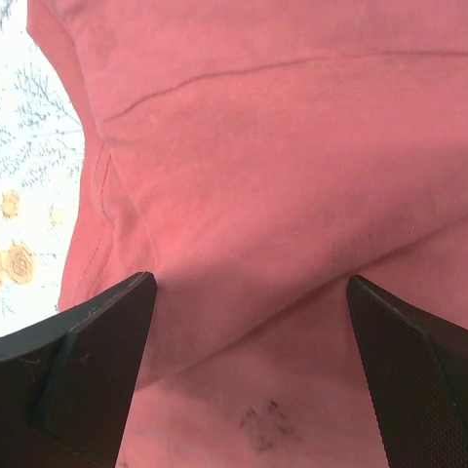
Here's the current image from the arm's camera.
Query: What about the salmon-red t-shirt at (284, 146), within 1 inch of the jaw tips? (Y/N)
Result: N
Query: Horizontally speaking, is the floral cloth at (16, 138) right of the tool tip? (Y/N)
Result: N
Query: Robot self-check: advance 2 inches in gripper direction; still short of the floral cloth? (Y/N)
Result: Y
